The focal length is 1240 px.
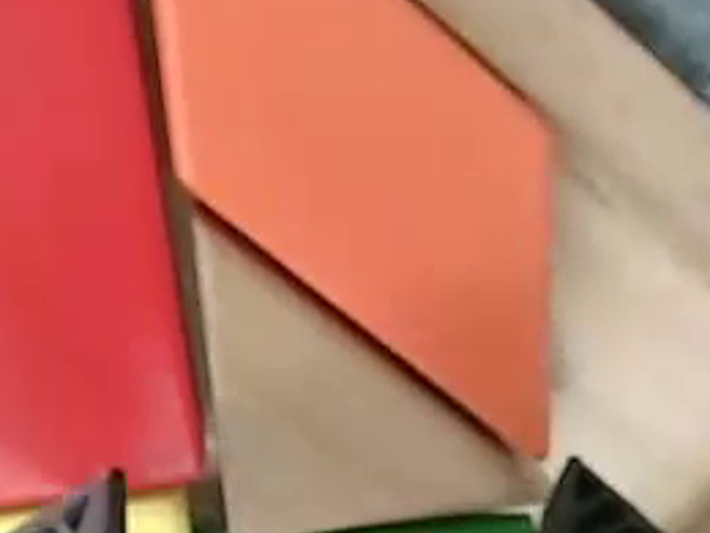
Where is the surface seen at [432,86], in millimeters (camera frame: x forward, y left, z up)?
(104, -6, 15)

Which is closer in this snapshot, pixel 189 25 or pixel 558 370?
pixel 189 25

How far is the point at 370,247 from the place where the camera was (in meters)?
0.109

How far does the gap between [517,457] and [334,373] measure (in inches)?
0.79

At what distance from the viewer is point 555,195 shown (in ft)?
0.374

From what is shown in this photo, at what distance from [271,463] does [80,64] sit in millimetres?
41

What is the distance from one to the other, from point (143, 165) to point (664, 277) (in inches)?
1.95

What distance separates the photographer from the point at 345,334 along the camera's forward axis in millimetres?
112

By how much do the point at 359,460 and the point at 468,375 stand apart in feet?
0.043

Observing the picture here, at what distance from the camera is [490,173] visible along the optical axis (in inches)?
4.23

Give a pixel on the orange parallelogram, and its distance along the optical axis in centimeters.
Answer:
(342,107), 10.4 centimeters

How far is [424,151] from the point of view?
0.106 meters

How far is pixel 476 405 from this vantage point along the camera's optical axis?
0.377ft

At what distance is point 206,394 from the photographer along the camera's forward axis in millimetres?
114

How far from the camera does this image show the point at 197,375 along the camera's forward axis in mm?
113

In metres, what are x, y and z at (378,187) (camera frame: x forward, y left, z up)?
(0.107, -0.002, 0.007)
